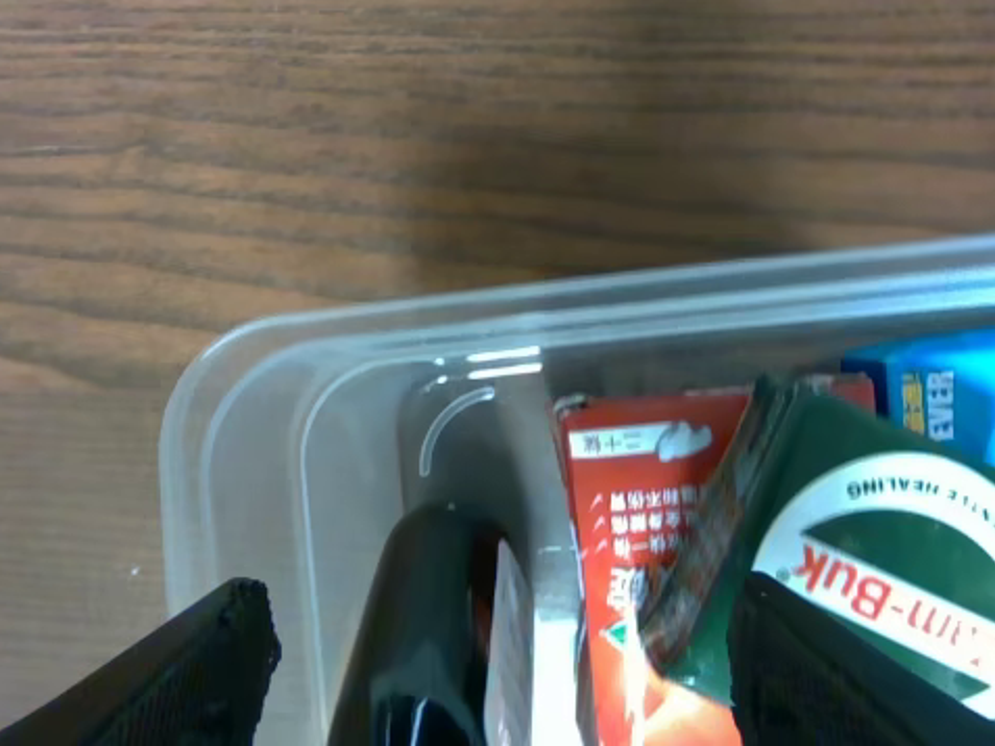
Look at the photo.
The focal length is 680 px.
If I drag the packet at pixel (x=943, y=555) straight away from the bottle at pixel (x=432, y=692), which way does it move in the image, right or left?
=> right
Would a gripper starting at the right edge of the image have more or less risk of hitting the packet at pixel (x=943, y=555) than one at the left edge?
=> more
